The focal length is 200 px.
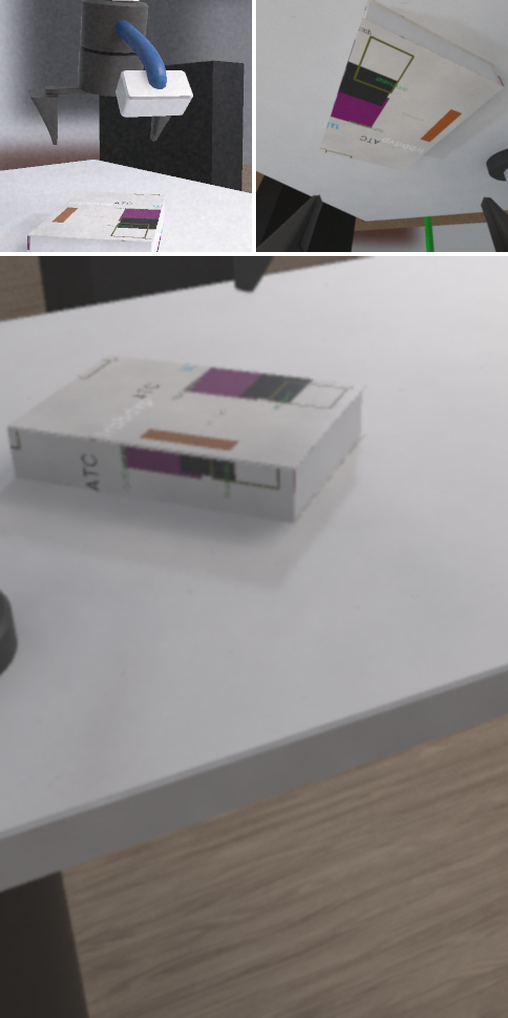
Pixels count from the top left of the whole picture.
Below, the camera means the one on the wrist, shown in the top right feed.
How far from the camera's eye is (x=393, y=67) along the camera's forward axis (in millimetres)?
150

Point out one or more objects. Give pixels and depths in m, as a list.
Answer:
- book (403, 91): 0.169 m

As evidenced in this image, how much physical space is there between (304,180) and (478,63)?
0.40 m

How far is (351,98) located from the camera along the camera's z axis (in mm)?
180

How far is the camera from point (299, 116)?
0.26 metres

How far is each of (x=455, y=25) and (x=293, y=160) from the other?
32.8 cm

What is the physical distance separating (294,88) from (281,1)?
0.293ft

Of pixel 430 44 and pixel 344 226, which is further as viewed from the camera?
pixel 344 226

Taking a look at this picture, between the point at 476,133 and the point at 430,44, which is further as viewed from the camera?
the point at 476,133

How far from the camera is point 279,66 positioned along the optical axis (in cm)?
20.0

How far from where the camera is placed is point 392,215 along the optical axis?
24.67 inches

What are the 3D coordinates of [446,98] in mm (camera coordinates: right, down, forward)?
(58, -24, 171)

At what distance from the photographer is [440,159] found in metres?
0.32

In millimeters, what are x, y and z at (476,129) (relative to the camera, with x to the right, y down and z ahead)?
(128, 5, 255)

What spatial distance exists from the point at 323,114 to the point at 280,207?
1050 millimetres

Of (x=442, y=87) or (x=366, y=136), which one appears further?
(x=366, y=136)

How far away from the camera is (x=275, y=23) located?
0.17 m

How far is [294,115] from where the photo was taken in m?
0.26
